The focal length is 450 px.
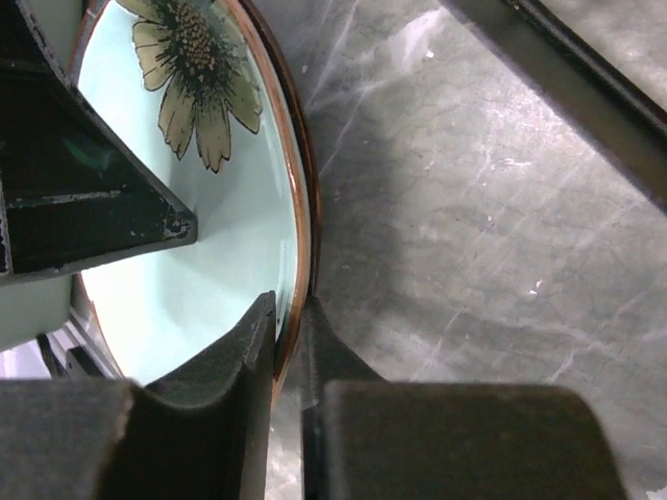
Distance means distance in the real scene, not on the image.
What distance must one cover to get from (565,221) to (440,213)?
1.42 inches

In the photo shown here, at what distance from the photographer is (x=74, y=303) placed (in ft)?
1.185

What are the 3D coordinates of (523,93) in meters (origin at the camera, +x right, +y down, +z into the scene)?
(0.052, -0.043, 0.126)

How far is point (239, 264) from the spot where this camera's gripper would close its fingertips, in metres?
0.039

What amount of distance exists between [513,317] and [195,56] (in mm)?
149

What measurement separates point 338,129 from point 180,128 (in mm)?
73

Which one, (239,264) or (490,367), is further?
(239,264)

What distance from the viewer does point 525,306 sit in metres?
0.135

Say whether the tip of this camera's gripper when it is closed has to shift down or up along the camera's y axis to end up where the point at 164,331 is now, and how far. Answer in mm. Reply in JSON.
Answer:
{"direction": "down", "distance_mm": 23}

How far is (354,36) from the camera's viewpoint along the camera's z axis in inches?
6.16

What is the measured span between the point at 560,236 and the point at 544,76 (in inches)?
1.69

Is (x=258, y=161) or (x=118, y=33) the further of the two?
(x=118, y=33)

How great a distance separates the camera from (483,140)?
135 mm

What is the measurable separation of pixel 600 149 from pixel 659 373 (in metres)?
0.058

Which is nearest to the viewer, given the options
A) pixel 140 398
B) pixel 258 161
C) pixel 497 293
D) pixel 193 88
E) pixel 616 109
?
pixel 140 398

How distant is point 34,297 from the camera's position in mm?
325

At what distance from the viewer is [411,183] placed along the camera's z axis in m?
0.152

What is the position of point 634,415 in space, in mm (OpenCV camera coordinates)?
(78, 43, 122)

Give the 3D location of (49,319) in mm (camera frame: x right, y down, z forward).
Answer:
(-226, 55, 345)

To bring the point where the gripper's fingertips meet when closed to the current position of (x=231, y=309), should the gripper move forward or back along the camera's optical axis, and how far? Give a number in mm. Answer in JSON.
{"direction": "forward", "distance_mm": 37}

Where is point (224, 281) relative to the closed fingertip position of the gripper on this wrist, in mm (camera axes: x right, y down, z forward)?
(-31, -5, 38)

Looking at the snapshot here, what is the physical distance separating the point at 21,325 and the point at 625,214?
1.243ft

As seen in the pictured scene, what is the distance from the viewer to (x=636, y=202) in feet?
0.376

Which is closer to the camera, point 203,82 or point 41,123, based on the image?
point 41,123

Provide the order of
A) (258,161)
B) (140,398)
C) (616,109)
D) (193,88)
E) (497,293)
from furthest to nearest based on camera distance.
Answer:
(193,88), (258,161), (497,293), (616,109), (140,398)

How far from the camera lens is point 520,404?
3.3 cm

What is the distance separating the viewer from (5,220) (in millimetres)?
118
